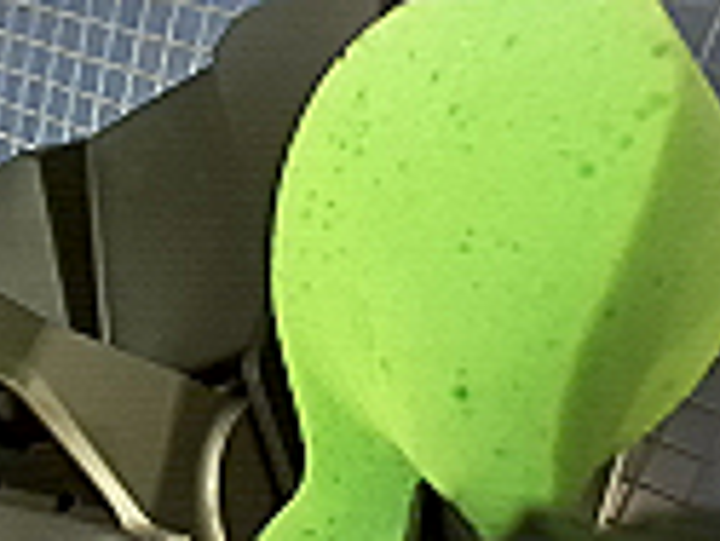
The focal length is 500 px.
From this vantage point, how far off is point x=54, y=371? 221mm.
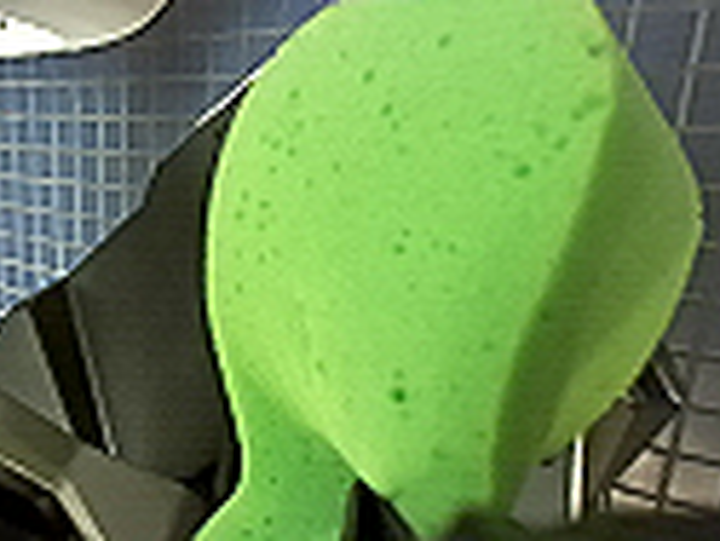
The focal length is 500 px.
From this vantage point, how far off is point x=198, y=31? 651mm.
